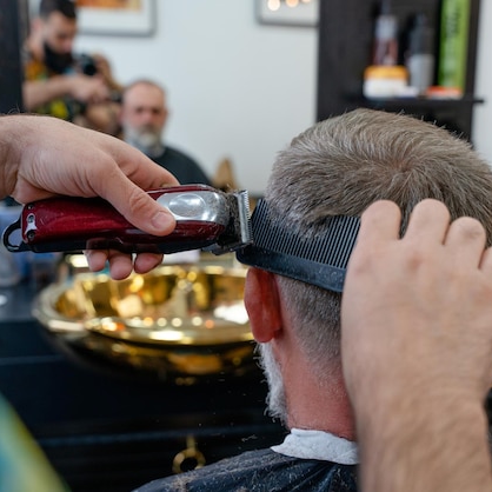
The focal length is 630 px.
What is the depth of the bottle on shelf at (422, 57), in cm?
220.7
